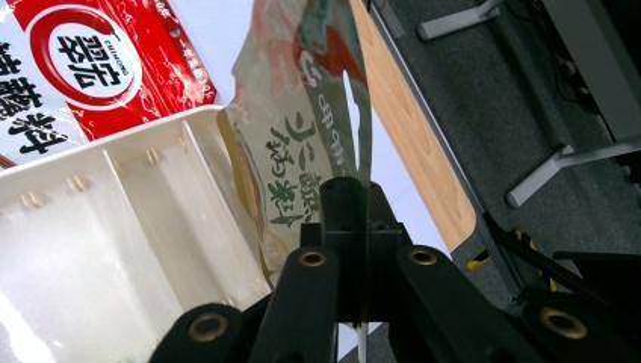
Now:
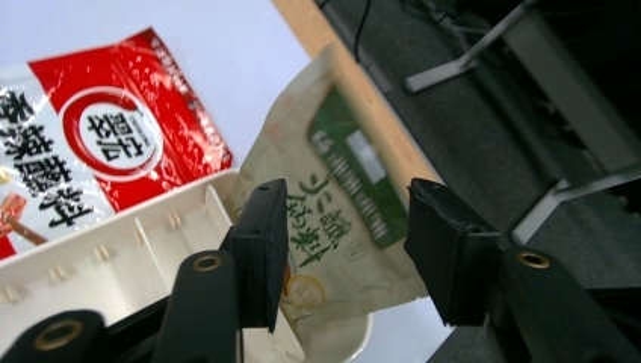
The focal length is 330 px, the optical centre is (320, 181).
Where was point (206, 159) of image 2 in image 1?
[188, 94]
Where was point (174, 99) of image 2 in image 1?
[155, 24]
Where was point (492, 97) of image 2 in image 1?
[510, 51]
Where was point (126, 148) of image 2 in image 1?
[101, 76]
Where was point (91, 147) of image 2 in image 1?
[62, 71]
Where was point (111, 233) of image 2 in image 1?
[84, 163]
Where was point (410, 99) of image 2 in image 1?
[423, 47]
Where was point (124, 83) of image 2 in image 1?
[99, 2]
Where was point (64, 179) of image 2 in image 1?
[33, 103]
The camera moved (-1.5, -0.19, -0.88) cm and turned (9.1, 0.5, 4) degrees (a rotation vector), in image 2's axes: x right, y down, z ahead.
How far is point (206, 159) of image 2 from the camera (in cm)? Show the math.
Same point in image 1: (188, 94)
Lens distortion: small
With the camera's turn undone = (188, 94) rotated by (-9.1, -0.5, -4) degrees = (184, 157)
Disparity in x = 184 - 206 = -22 px
Pixels from centre = 184 - 320 = -136 px
Depth = (focal length * move right - pixels from centre * move ahead) / disparity = (330 * (-1.5) - (-136) * (-0.88)) / (-22) = (-495 - 119.68) / (-22) = -614.68 / (-22) = 27.9 cm
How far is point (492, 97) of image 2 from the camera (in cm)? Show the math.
Same point in image 1: (510, 51)
Lens distortion: small
With the camera's turn undone = (510, 51) rotated by (-9.1, -0.5, -4) degrees = (490, 97)
Disparity in x = 490 - 492 = -2 px, too small to triangulate
Estimated depth: about 165.2 cm
